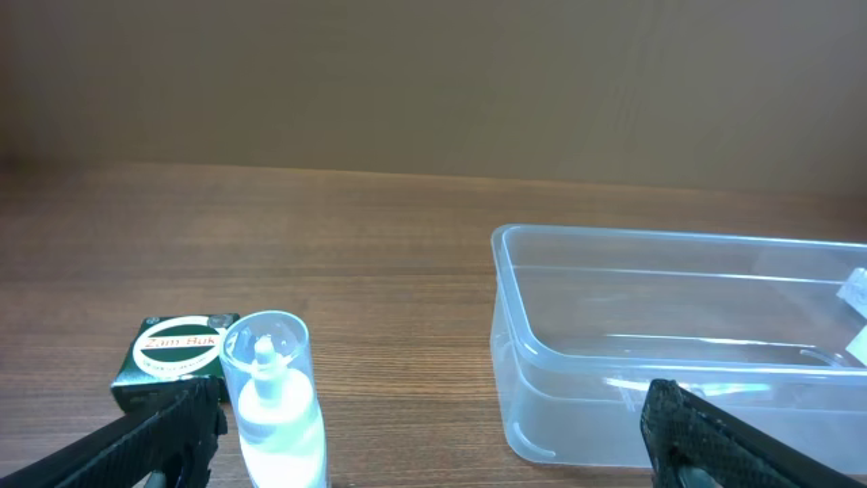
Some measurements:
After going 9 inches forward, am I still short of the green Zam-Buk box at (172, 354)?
No
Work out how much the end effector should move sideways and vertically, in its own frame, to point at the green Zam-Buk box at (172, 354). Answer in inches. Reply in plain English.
Aligning the claw with the green Zam-Buk box at (172, 354) in the gripper's frame takes 6.6 inches left and 4.5 inches down.
